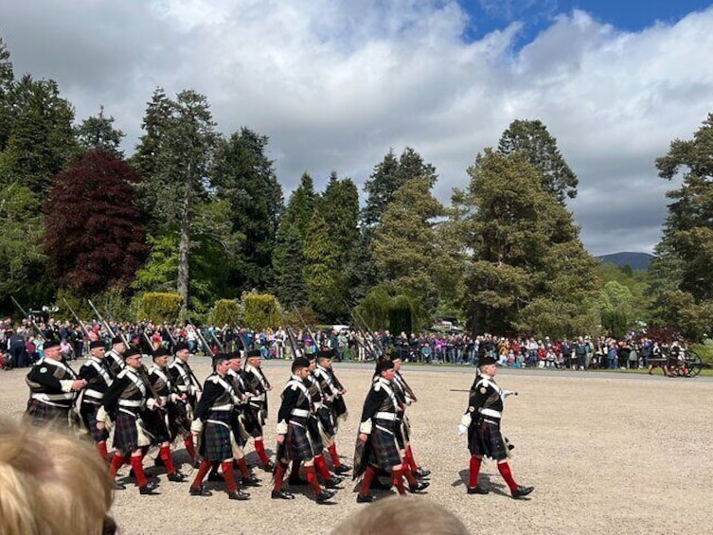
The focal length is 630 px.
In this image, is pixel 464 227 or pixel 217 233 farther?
pixel 217 233

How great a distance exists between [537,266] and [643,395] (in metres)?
19.2

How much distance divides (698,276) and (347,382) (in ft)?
85.6

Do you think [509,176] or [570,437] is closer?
[570,437]

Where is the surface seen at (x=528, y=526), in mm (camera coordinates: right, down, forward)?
(2101, 3162, 7667)

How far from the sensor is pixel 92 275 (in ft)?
138

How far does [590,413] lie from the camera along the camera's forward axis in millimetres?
16347

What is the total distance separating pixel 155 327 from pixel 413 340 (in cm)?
1402

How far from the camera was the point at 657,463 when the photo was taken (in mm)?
11035

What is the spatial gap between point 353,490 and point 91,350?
4.89 m

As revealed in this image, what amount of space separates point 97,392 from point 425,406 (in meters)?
9.88

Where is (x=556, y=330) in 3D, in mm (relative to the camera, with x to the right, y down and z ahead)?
(11296, 3587, 35547)

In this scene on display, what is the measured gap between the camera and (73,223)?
42.3m

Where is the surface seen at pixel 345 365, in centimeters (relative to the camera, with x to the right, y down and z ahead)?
(-55, 476, 3076)

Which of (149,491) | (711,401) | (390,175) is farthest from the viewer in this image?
(390,175)

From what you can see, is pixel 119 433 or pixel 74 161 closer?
pixel 119 433

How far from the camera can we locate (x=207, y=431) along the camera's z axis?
919cm

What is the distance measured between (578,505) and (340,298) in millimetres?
47818

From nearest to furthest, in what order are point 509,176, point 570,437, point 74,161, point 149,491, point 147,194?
point 149,491 → point 570,437 → point 509,176 → point 147,194 → point 74,161

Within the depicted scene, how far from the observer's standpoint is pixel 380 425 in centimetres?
889

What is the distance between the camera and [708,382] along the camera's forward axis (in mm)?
23497

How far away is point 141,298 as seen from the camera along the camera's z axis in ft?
136

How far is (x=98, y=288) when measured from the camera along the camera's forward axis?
1701 inches
